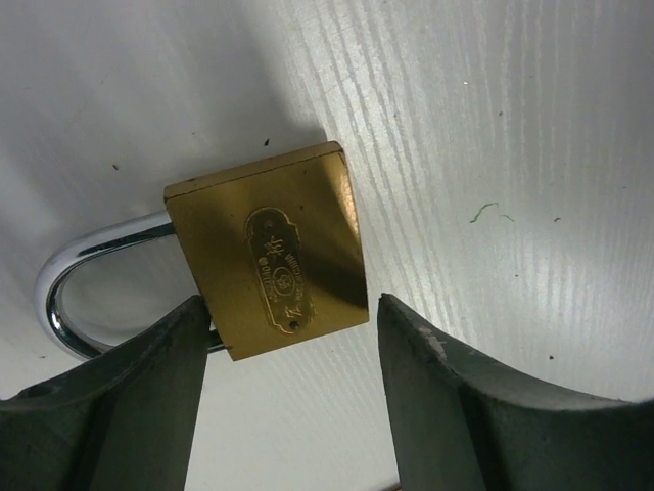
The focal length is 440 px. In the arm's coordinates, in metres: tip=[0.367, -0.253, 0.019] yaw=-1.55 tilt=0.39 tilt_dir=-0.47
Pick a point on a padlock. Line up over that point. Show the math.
Padlock: at (273, 267)
Spot straight below the gripper: (292, 302)
Error right in the image ≈ -0.008 m
Error up in the image ≈ 0.020 m
Image right, in the arm's axes = (cos(yaw), sin(yaw)) = (cos(-1.55), sin(-1.55)) = (0.021, -1.000)
Image up, in the arm's axes = (-sin(yaw), cos(yaw)) = (1.000, 0.021)
Move = error right × image right + error up × image up = -0.008 × (0.021, -1.000) + 0.020 × (1.000, 0.021) = (0.020, 0.008) m
Target = tip + move = (0.367, -0.253) + (0.020, 0.008) = (0.387, -0.245) m
Length of the move = √(0.020² + 0.008²) = 0.022 m
Lined up already (within 0.02 m)? 0.022 ≥ 0.02, so no
